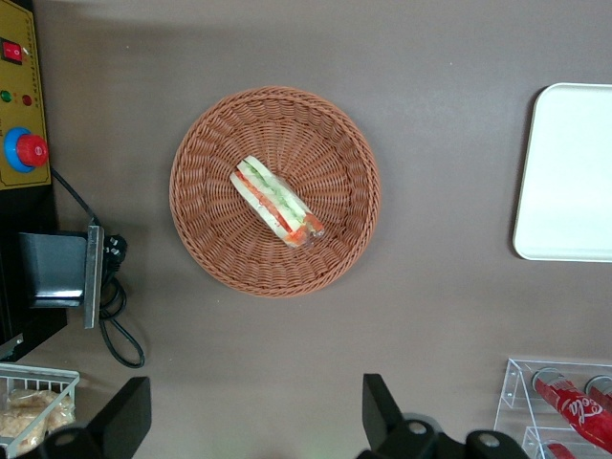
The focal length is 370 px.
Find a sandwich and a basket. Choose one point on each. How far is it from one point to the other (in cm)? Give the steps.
Sandwich: at (276, 202), depth ≈ 46.9 cm
Basket: at (219, 239), depth ≈ 56.2 cm
Gap across the image ≈ 10.6 cm
Depth gap = 56.2 - 46.9 = 9.3 cm
Straight-line distance = sqrt(gap across the image^2 + depth gap^2) = sqrt(10.6^2 + 9.3^2) = 14.1 cm
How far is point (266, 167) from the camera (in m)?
0.50
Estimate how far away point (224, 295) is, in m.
0.60
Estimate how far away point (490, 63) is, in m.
0.54
